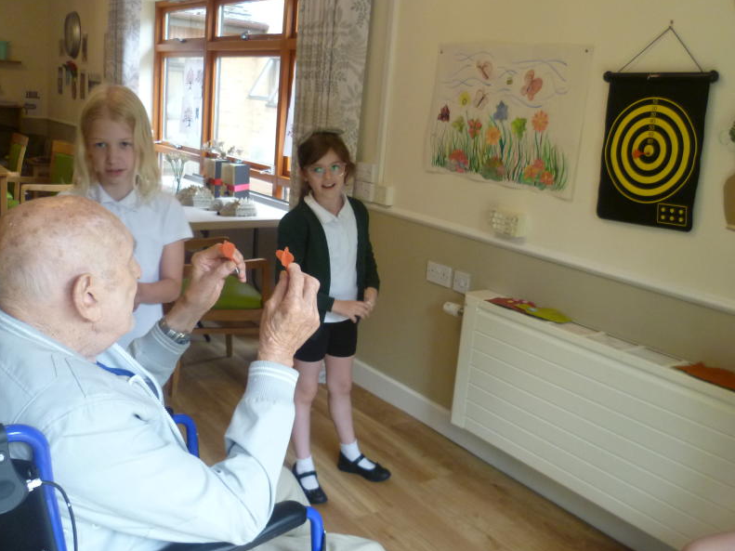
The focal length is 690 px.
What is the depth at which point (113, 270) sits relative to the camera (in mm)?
1030

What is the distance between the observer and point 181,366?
12.3ft

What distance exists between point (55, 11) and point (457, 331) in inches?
297

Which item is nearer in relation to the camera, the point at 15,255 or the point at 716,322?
the point at 15,255

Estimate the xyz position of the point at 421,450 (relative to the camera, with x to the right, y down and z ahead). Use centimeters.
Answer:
(23, 75, 296)

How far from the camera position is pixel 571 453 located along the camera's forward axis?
7.69 feet

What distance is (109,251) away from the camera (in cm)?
102

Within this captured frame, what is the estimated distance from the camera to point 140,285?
6.36 ft

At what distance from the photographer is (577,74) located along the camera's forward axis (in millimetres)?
2417

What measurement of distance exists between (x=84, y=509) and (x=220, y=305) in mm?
2412

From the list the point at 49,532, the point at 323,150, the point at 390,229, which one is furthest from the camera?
the point at 390,229

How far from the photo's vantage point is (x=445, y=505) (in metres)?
2.55

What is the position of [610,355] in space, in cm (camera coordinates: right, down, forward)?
(79, 26, 220)

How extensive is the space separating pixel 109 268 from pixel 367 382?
8.72ft

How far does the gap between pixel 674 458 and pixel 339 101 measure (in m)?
2.24

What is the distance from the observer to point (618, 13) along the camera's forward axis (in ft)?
7.49

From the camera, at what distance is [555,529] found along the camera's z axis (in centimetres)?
244

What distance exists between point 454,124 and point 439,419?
4.33 ft

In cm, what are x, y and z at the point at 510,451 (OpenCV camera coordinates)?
(54, 66, 258)

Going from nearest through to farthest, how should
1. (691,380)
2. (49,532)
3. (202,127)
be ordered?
(49,532)
(691,380)
(202,127)

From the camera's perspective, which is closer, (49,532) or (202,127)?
(49,532)

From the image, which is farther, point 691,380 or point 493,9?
point 493,9

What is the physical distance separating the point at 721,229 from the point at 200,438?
216 cm
